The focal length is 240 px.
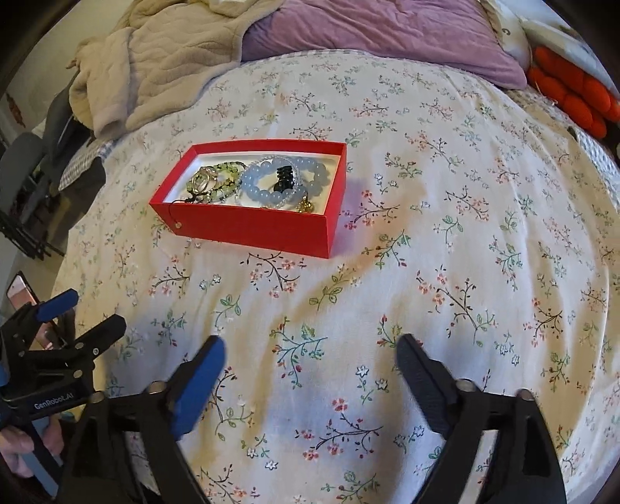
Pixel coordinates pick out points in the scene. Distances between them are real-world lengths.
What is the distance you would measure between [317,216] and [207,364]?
0.377 feet

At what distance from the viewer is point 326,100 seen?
307mm

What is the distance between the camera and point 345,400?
154 millimetres

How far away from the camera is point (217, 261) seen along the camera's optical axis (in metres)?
0.217

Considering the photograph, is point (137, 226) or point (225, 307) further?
point (137, 226)

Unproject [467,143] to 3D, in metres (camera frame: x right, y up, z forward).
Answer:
(0.218, 0.179, 0.244)

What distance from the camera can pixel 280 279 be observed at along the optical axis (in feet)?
0.667

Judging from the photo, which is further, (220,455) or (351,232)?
(351,232)

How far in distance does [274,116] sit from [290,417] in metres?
0.380

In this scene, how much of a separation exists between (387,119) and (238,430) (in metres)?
0.397

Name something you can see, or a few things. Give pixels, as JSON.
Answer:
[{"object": "blue bracelet", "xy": [285, 179]}, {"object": "green bracelet", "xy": [222, 179]}]

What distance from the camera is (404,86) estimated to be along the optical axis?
29.0cm

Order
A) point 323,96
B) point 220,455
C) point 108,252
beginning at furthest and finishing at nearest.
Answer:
point 323,96 > point 108,252 > point 220,455

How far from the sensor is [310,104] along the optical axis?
0.305 metres

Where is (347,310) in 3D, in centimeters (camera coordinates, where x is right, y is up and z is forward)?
(2.8, -3.0, 18.2)

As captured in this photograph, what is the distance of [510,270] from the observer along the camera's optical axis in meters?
0.172

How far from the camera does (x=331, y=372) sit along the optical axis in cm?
16.5

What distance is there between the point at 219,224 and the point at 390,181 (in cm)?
18.0
